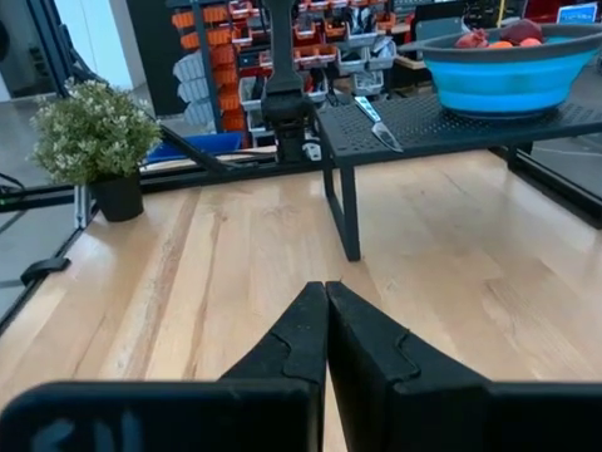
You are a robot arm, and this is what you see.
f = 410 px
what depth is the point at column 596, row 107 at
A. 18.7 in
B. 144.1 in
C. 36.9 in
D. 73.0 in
A
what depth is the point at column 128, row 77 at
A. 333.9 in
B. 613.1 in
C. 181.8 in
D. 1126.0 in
C
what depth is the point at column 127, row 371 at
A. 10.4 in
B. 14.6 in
B
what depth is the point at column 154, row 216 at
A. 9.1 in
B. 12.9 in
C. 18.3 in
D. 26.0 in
D
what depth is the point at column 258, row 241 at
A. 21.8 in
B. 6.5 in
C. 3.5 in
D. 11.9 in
A
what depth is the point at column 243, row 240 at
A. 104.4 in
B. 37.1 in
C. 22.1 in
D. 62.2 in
C
